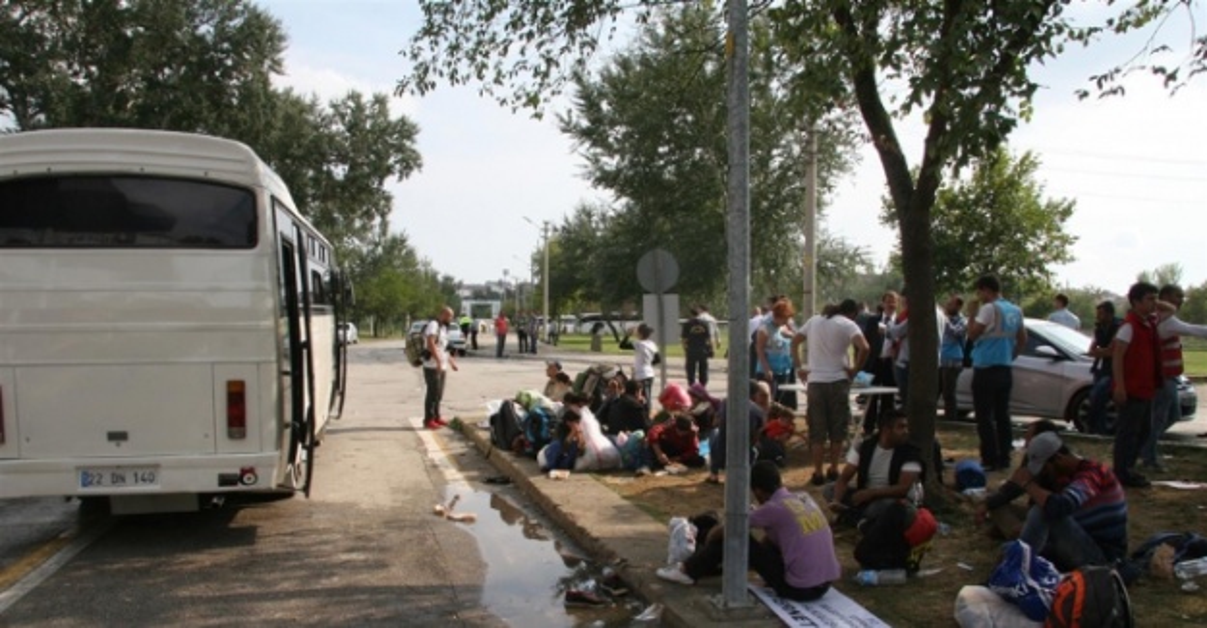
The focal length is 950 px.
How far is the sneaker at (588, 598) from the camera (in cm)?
612.9
